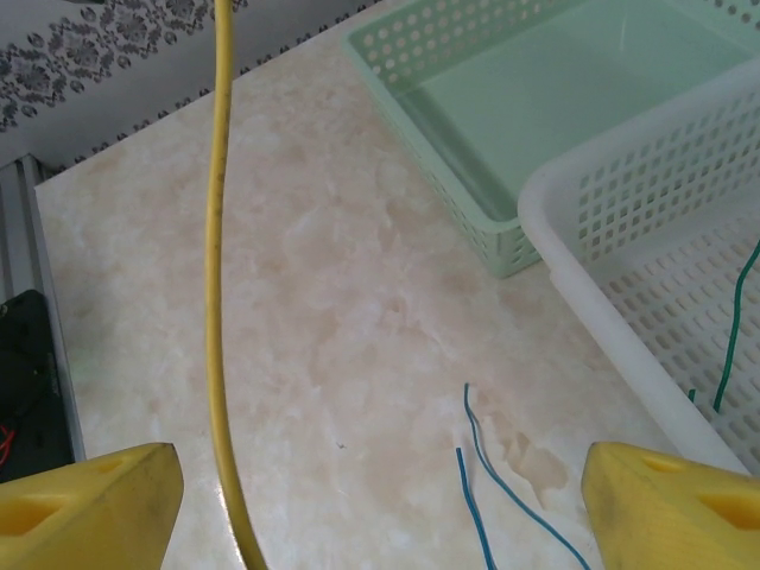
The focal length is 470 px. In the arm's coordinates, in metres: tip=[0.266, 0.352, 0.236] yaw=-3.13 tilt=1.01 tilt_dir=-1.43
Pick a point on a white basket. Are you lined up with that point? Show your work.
White basket: at (643, 219)
Spot straight below the gripper: (454, 534)
Offset right in the image ≈ 0.147 m
Offset up in the image ≈ 0.185 m
Image right, in the arm's axes = (cos(yaw), sin(yaw)) = (cos(-3.13), sin(-3.13)) = (-1.000, -0.012)
Image up, in the arm's axes = (-sin(yaw), cos(yaw)) = (0.012, -1.000)
Move = offset right × image right + offset up × image up = 0.147 × (-1.000, -0.012) + 0.185 × (0.012, -1.000) = (-0.145, -0.187) m
Goal = tip + move = (0.266, 0.352) + (-0.145, -0.187) = (0.121, 0.165) m
Length of the move = √((-0.145)² + (-0.187)²) = 0.237 m
Lined up (within 0.02 m)? 0.237 ≥ 0.02, so no
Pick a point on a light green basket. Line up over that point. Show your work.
Light green basket: at (489, 88)
Spot straight below the gripper: (454, 534)
Offset right in the image ≈ 0.069 m
Offset up in the image ≈ 0.380 m
Image right, in the arm's axes = (cos(yaw), sin(yaw)) = (cos(-3.13), sin(-3.13)) = (-1.000, -0.012)
Image up, in the arm's axes = (-sin(yaw), cos(yaw)) = (0.012, -1.000)
Move = offset right × image right + offset up × image up = 0.069 × (-1.000, -0.012) + 0.380 × (0.012, -1.000) = (-0.064, -0.381) m
Goal = tip + move = (0.266, 0.352) + (-0.064, -0.381) = (0.202, -0.029) m
Length of the move = √((-0.064)² + (-0.381)²) = 0.386 m
Already lined up (within 0.02 m)? 0.386 ≥ 0.02, so no
